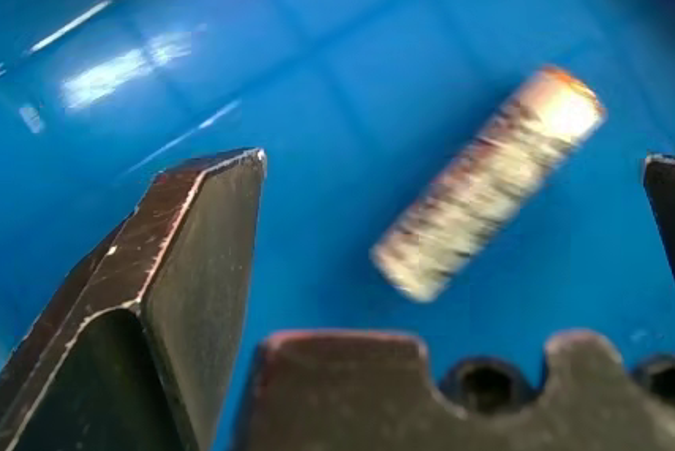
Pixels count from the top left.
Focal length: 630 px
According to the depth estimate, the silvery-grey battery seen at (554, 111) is 0.11m from the camera.
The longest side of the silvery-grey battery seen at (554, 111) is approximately 0.05m.
